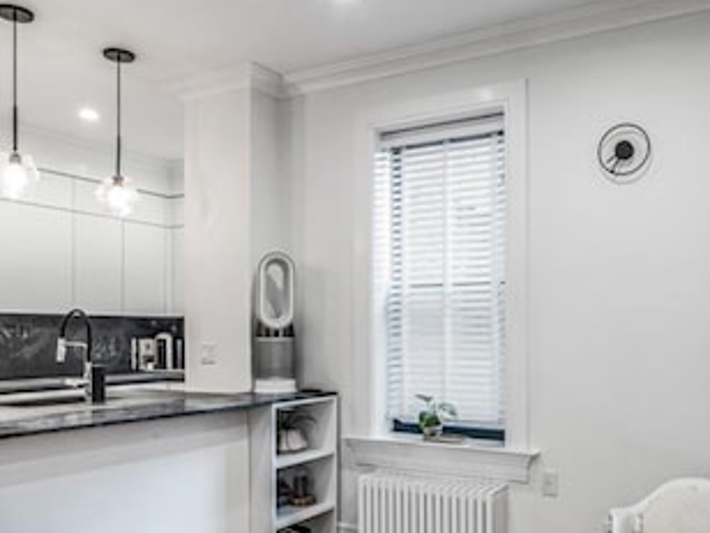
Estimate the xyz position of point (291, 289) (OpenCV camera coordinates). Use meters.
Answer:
(-0.34, 0.15, 4.09)

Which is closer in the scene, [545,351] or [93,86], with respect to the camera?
[545,351]

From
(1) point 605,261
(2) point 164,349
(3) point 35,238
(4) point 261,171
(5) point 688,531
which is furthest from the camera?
(2) point 164,349

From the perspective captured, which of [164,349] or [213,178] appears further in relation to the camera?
[164,349]

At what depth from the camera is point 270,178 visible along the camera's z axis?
4.24 metres

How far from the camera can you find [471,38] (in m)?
3.64

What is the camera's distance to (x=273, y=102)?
435cm

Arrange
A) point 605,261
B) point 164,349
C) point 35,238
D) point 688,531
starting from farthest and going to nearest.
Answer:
point 164,349, point 35,238, point 605,261, point 688,531

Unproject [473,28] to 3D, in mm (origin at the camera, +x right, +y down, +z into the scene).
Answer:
(600, -1147, 3599)

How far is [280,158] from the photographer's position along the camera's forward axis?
433cm

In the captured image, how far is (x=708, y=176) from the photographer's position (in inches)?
116

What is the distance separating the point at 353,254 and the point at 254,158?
0.77m

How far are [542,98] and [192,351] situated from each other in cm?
242

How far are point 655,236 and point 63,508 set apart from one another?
2.67 meters

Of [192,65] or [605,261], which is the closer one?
[605,261]

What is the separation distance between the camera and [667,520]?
2534 millimetres

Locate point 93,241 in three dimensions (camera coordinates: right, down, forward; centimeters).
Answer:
(-196, -16, 578)

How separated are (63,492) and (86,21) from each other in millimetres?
2207

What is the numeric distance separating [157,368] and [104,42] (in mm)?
3167

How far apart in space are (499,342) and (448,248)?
584mm

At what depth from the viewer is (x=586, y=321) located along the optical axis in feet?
10.5

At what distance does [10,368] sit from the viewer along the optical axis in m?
5.50

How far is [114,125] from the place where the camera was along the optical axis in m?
5.41
